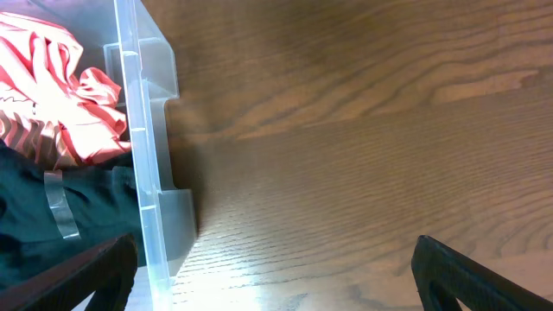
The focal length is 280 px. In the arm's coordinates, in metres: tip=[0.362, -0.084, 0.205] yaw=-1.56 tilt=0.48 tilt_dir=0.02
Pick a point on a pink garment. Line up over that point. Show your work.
Pink garment: at (47, 98)
Going straight down, the gripper lands at: (276, 196)
Offset right in the picture ≈ -0.205 m
Offset up in the picture ≈ 0.092 m
Picture right, in the arm's axes = (cos(yaw), sin(yaw)) = (cos(-1.56), sin(-1.56)) = (0.011, -1.000)
Picture up, in the arm's axes = (-sin(yaw), cos(yaw)) = (1.000, 0.011)
Move = offset right × picture right + offset up × picture up = -0.205 × (0.011, -1.000) + 0.092 × (1.000, 0.011) = (0.090, 0.206) m
Goal = tip + move = (0.362, -0.084) + (0.090, 0.206) = (0.452, 0.122) m
Length of the move = √(0.090² + 0.206²) = 0.225 m
Lined up already (within 0.02 m)? 0.225 ≥ 0.02, so no
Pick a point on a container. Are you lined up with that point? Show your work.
Container: at (104, 29)
Going straight down, the gripper lands at: (276, 196)
Offset right in the picture ≈ -0.190 m
Offset up in the picture ≈ 0.184 m
Picture right, in the arm's axes = (cos(yaw), sin(yaw)) = (cos(-1.56), sin(-1.56)) = (0.011, -1.000)
Picture up, in the arm's axes = (-sin(yaw), cos(yaw)) = (1.000, 0.011)
Move = offset right × picture right + offset up × picture up = -0.190 × (0.011, -1.000) + 0.184 × (1.000, 0.011) = (0.182, 0.192) m
Goal = tip + move = (0.362, -0.084) + (0.182, 0.192) = (0.544, 0.108) m
Length of the move = √(0.182² + 0.192²) = 0.265 m
Lined up (within 0.02 m)? 0.265 ≥ 0.02, so no
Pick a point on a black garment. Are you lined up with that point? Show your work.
Black garment: at (98, 186)
Going straight down, the gripper lands at: (276, 196)
Offset right in the picture ≈ -0.149 m
Offset up in the picture ≈ 0.016 m
Picture right, in the arm's axes = (cos(yaw), sin(yaw)) = (cos(-1.56), sin(-1.56)) = (0.011, -1.000)
Picture up, in the arm's axes = (-sin(yaw), cos(yaw)) = (1.000, 0.011)
Move = offset right × picture right + offset up × picture up = -0.149 × (0.011, -1.000) + 0.016 × (1.000, 0.011) = (0.014, 0.149) m
Goal = tip + move = (0.362, -0.084) + (0.014, 0.149) = (0.376, 0.065) m
Length of the move = √(0.014² + 0.149²) = 0.150 m
Lined up (within 0.02 m)? 0.150 ≥ 0.02, so no
